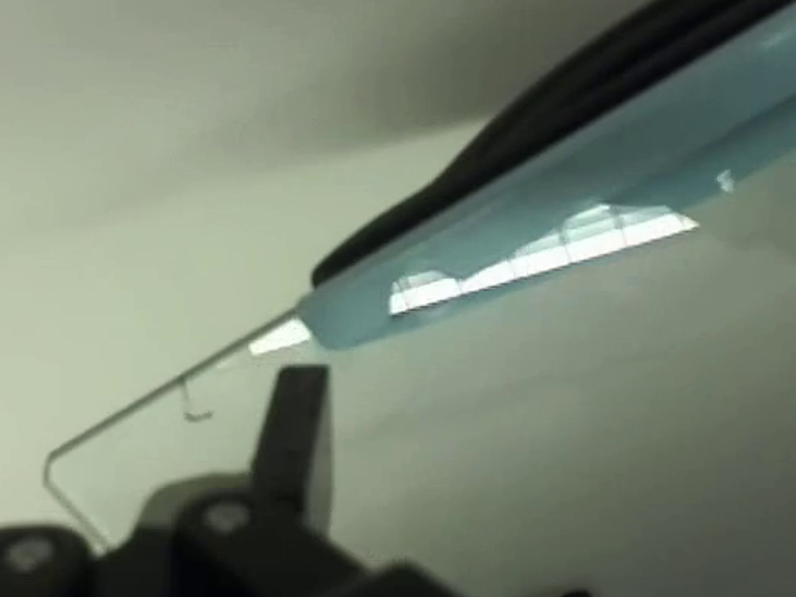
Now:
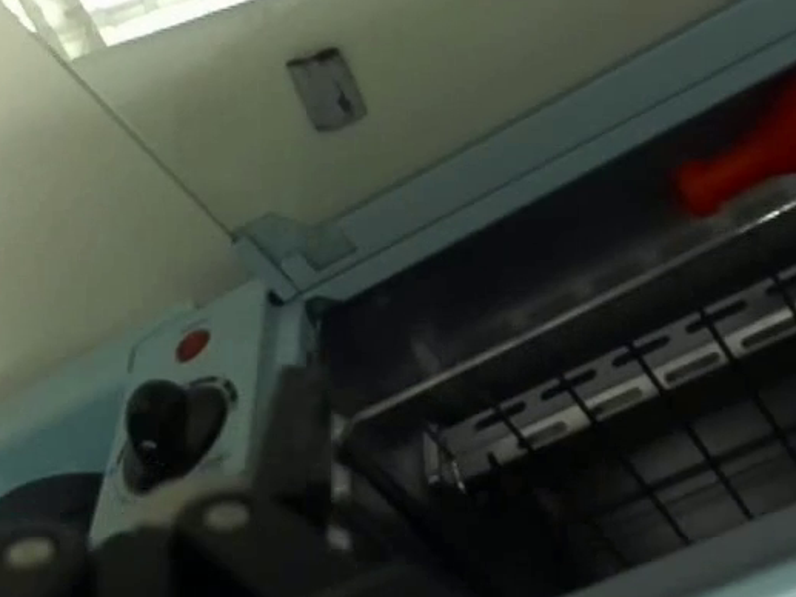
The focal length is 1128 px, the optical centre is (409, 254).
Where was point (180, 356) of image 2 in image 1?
out of view
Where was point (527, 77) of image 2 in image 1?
out of view
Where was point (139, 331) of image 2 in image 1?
out of view
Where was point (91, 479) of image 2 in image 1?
out of view
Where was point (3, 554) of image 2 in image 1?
on the gripper
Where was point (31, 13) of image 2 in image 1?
hidden
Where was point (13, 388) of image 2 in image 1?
out of view
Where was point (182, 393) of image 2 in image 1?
out of view
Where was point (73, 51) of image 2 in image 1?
out of view
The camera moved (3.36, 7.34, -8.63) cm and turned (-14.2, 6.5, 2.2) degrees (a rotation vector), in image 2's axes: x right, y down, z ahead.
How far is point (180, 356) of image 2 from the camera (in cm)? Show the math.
In image 1: out of view, so can't triangulate
Depth ≈ 34.0 cm
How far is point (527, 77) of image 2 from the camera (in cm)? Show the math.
In image 1: out of view, so can't triangulate
Depth ≈ 35.9 cm
